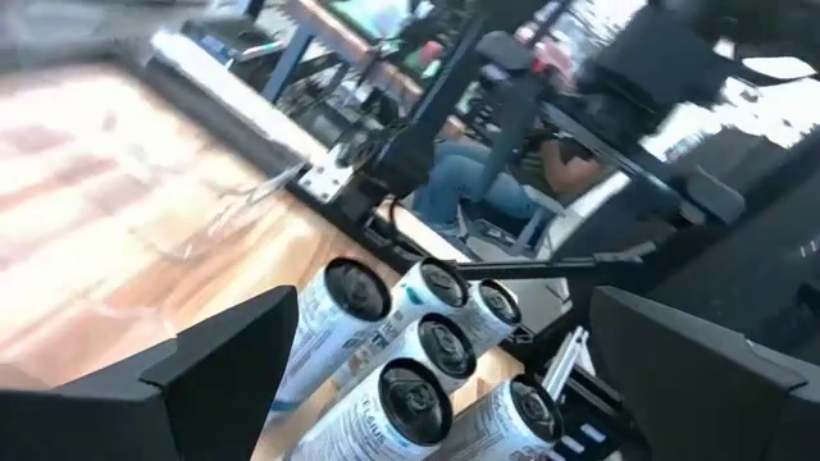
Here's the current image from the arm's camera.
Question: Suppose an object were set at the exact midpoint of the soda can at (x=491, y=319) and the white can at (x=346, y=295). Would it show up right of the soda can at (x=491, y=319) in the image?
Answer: no

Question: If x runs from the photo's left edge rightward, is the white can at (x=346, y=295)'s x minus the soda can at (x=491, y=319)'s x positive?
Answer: no

